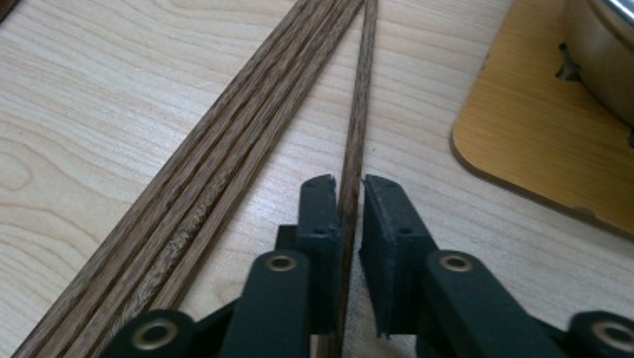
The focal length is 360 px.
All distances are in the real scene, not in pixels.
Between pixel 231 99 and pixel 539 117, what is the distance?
107 mm

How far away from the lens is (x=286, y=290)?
60 millimetres

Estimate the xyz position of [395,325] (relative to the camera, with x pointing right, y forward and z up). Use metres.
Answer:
(0.017, 0.076, -0.031)

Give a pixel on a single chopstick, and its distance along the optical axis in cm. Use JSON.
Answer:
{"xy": [362, 89], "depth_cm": 13.3}

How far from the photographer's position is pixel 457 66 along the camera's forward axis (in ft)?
0.449

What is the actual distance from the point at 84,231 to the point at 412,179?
0.358 ft

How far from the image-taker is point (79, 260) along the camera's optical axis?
0.115 meters

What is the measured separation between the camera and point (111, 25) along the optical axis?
15.8 cm

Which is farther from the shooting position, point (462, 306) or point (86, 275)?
point (86, 275)

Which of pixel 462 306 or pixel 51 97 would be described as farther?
pixel 51 97

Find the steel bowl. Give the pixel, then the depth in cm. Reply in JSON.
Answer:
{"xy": [624, 57], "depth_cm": 9.5}

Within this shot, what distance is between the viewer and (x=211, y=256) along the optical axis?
11.3cm

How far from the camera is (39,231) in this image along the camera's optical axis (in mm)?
120

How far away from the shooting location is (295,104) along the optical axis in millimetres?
131

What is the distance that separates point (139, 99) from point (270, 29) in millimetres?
59

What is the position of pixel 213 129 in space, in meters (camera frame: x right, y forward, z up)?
(-0.036, 0.128, 0.017)

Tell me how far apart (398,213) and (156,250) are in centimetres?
7.4

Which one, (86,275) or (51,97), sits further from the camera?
(51,97)

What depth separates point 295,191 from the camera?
4.72 inches
